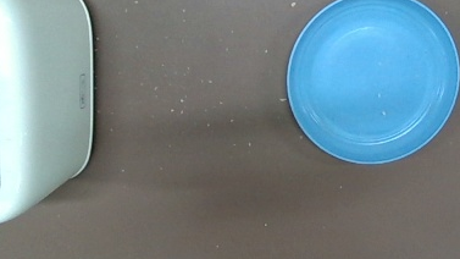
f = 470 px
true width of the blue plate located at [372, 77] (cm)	20.1
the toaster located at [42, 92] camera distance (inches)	16.7
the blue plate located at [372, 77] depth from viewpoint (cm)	55.7
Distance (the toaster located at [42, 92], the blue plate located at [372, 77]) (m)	0.349
